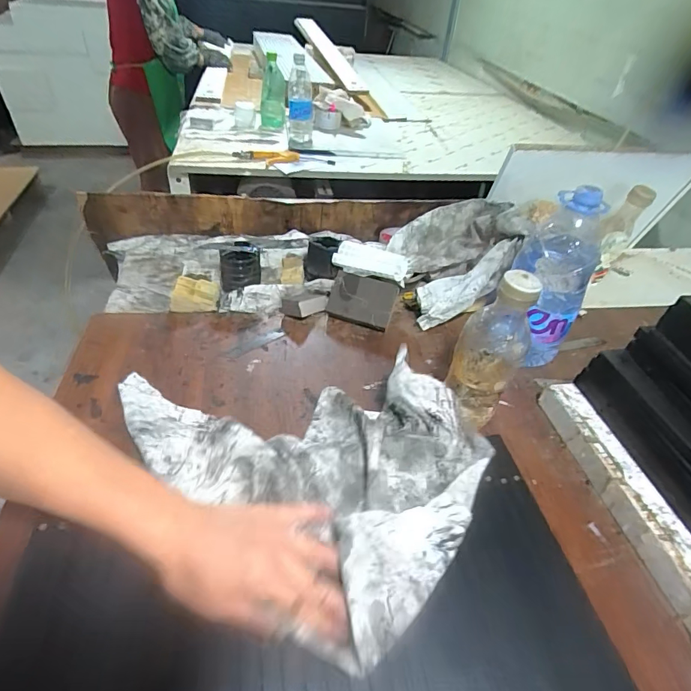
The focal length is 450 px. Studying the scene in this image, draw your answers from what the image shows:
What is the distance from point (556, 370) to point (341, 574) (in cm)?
46.6

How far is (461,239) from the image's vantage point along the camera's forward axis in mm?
795

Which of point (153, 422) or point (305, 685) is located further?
point (153, 422)

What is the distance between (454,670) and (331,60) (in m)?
2.281

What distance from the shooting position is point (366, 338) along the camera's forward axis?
69.1 centimetres

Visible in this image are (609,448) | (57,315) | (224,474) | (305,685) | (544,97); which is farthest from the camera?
(57,315)

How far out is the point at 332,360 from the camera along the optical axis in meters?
0.649

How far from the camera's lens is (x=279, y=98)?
1403mm

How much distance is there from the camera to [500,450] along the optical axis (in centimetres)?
48.8

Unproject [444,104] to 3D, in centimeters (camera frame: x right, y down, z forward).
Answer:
(39.6, -96.3, 178.2)

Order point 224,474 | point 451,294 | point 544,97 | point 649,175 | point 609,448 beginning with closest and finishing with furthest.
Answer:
point 224,474, point 609,448, point 451,294, point 649,175, point 544,97

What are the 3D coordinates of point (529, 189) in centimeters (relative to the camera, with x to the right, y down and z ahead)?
(33.1, -28.1, 80.3)

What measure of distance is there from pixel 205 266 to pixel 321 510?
559mm

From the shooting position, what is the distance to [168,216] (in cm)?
83.5

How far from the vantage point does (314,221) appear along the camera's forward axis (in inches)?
34.40

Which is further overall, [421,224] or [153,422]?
[421,224]

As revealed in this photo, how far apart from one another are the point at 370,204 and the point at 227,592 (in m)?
0.717

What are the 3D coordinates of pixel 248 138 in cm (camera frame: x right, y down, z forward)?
(-29.2, -62.1, 133.8)

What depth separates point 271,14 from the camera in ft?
7.111

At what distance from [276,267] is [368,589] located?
2.040 ft

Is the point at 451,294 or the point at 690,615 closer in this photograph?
the point at 690,615

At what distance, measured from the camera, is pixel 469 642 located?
1.173ft

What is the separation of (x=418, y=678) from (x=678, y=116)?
1375mm
